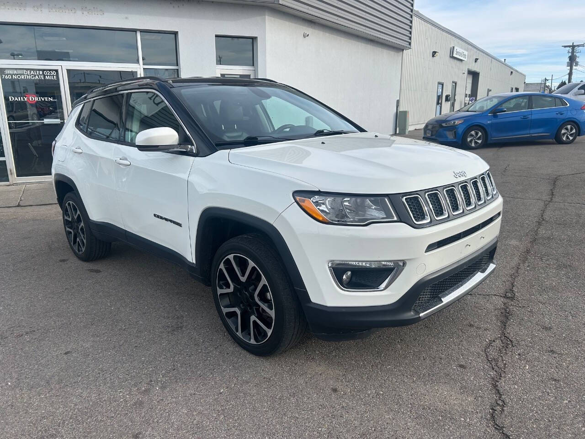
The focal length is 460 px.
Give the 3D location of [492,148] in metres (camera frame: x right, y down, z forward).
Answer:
(5.65, -2.01, 12.98)

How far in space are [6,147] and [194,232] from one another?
7971 millimetres

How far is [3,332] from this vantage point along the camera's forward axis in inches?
131

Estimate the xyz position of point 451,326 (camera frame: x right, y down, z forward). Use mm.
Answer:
(1123, 755, 3240)

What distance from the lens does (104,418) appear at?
2.41 metres

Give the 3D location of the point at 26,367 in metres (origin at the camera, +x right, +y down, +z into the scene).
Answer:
(-1.67, 0.93, 2.88)

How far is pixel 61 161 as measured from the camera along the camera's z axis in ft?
15.4

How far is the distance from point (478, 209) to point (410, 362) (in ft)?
3.39

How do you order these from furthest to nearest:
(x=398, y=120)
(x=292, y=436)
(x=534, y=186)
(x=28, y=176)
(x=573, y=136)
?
(x=398, y=120) → (x=573, y=136) → (x=28, y=176) → (x=534, y=186) → (x=292, y=436)

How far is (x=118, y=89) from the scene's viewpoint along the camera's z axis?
4.05 m

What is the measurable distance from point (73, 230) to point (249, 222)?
2.97 metres

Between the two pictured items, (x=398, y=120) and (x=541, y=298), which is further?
(x=398, y=120)

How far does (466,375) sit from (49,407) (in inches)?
92.5

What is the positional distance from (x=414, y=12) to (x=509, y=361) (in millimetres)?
19134

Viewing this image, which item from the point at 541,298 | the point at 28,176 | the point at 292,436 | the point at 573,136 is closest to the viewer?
the point at 292,436

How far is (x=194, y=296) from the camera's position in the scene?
12.8 feet

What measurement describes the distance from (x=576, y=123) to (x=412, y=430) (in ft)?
44.3

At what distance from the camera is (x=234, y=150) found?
2.93 m

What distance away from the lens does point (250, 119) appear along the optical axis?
3.50 metres

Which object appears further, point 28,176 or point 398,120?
point 398,120

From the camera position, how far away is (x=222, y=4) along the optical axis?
991 centimetres

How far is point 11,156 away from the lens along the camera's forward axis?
9.13 m

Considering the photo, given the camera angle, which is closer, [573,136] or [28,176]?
[28,176]
